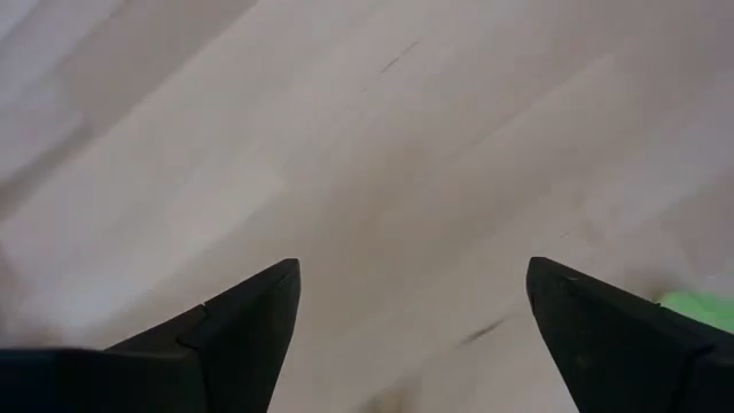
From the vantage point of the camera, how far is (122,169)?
0.760 feet

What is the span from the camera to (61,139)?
0.23 m

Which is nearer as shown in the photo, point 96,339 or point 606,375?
point 606,375

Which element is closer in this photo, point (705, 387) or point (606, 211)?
point (705, 387)

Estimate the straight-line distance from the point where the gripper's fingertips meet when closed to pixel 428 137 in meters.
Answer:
0.12

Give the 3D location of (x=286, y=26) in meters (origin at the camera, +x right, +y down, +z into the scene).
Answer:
(-0.049, -0.106, 0.213)

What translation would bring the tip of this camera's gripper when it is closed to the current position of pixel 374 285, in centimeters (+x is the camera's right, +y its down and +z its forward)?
(-0.8, 2.7, 12.1)

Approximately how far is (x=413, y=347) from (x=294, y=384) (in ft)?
0.27

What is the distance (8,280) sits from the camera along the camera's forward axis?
24.7cm

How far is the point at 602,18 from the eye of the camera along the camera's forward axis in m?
0.20

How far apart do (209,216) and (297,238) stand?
0.06 m

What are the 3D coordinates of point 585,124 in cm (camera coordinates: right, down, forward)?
(12.2, -4.9, 20.9)

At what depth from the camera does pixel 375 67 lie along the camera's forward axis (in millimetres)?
213

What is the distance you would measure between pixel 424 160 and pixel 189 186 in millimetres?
146

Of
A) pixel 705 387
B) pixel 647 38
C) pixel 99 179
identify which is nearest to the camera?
pixel 705 387

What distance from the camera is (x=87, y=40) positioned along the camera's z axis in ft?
0.73

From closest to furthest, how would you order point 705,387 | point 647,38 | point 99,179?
point 705,387 < point 647,38 < point 99,179

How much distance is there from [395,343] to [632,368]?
179 millimetres

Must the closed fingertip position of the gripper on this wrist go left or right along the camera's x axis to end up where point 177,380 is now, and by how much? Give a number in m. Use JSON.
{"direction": "left", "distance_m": 0.040}

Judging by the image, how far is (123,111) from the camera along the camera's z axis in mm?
227

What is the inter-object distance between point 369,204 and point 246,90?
0.10 m

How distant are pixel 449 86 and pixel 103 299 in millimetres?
260

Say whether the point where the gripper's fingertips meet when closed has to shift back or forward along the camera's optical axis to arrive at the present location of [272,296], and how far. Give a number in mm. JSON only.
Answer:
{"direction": "back", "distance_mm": 22}

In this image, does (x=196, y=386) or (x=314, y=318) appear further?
(x=314, y=318)

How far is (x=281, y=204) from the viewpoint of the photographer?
228mm

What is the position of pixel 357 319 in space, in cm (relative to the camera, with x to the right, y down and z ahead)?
(-0.8, 6.9, 23.4)

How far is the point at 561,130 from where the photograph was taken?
210 mm
